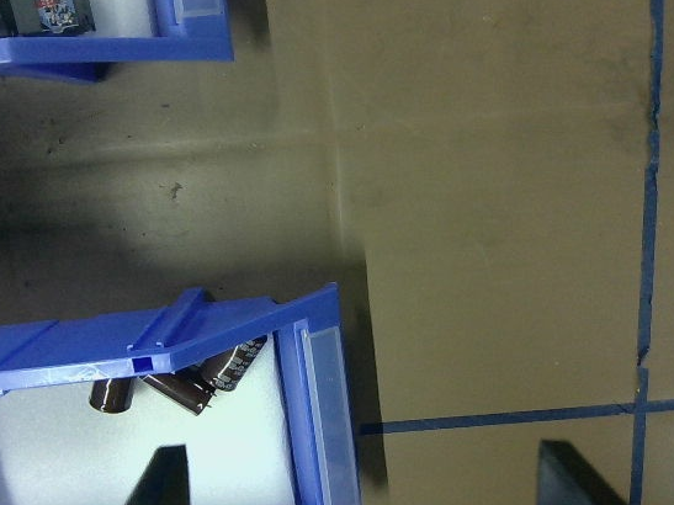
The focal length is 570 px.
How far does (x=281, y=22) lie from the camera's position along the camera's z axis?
39.0cm

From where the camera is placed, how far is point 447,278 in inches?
17.16

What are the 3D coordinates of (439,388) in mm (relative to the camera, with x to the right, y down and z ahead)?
(81, 109, 457)

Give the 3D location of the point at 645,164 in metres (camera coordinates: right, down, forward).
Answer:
(0.224, -0.064, 0.420)

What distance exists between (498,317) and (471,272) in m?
0.042

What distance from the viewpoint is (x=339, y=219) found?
0.423 metres

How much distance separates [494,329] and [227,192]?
0.230 metres

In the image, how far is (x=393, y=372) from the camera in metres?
0.453

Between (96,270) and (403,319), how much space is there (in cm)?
23.7

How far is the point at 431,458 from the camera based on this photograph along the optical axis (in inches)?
18.57

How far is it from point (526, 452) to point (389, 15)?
0.357 metres

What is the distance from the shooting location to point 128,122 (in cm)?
40.2

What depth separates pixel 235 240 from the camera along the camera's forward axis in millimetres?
424

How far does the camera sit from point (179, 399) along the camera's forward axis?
0.412 metres

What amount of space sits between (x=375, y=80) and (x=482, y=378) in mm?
245

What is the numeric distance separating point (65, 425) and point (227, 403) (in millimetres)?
127

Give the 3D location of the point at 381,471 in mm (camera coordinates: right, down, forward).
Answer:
(36, 180, 471)

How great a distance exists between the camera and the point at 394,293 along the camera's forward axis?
0.437 metres
